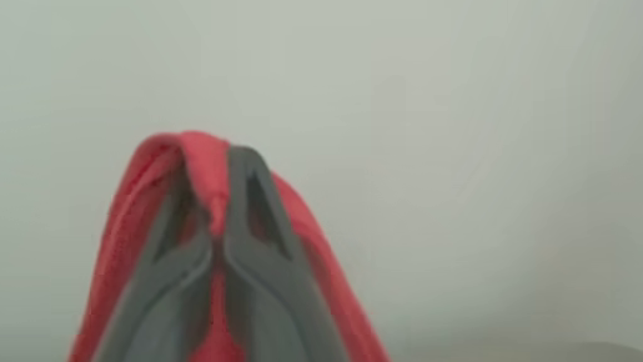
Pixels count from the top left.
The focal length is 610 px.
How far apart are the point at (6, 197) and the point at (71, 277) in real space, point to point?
approximately 0.092 m
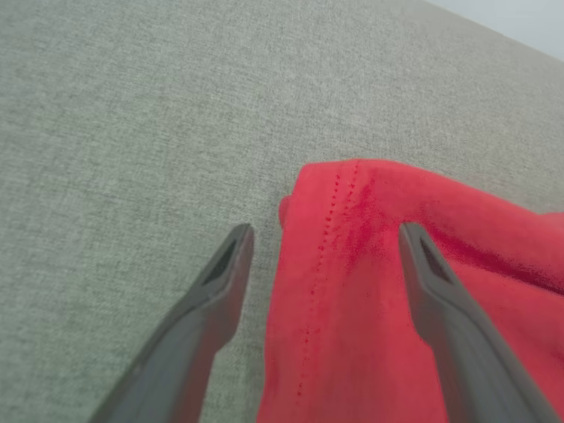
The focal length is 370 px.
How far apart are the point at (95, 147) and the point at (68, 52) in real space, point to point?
approximately 0.052 m
